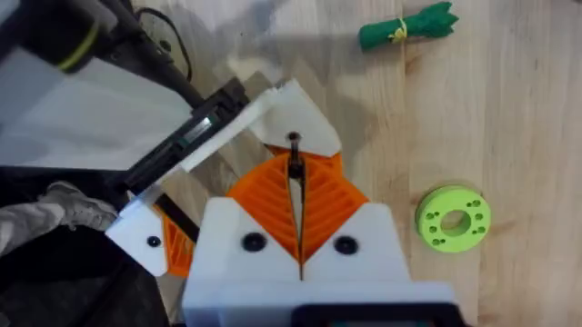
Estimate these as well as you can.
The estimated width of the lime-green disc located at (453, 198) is 9.1cm.
